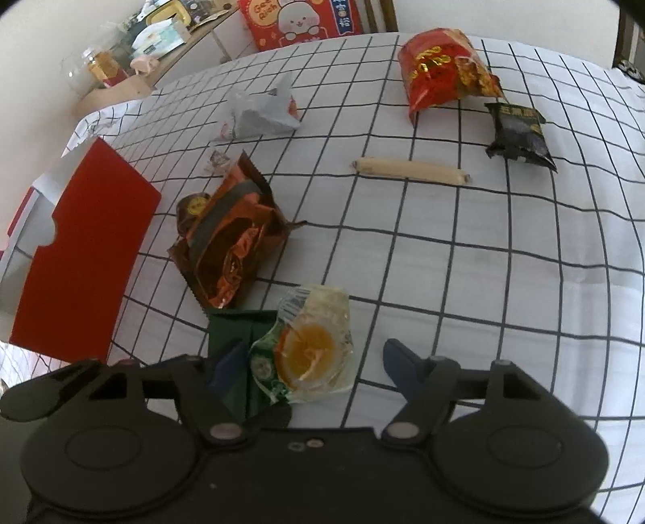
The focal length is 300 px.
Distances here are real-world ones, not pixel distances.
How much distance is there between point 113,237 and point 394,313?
258mm

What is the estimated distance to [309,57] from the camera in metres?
0.33

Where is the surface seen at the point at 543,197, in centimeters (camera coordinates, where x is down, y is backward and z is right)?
(-5.4, -15.9, 15.7)

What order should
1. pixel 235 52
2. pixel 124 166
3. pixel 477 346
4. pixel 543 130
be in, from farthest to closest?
pixel 235 52 → pixel 124 166 → pixel 543 130 → pixel 477 346

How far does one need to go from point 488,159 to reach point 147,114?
0.57 metres

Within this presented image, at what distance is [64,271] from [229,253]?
0.531 ft

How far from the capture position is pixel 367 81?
26.4 cm

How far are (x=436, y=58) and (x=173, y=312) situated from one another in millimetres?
292

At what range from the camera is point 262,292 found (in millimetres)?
202

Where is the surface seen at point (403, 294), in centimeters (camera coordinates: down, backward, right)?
(1.2, -17.1, 5.1)

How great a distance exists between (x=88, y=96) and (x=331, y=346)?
861 mm

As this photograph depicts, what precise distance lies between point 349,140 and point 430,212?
0.10m

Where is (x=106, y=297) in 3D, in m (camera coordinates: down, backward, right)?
(0.021, -0.235, -0.201)

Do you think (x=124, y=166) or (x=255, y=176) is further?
(x=124, y=166)

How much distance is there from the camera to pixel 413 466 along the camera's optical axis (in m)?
0.05

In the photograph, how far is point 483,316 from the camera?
0.490 ft

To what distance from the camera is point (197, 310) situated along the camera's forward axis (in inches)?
8.45

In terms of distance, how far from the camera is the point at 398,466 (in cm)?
4.6

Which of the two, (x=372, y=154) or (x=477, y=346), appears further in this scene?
(x=372, y=154)

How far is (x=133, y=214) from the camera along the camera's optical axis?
261 millimetres

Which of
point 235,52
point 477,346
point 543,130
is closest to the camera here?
point 477,346

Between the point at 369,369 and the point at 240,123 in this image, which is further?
the point at 240,123

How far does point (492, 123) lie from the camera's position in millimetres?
197
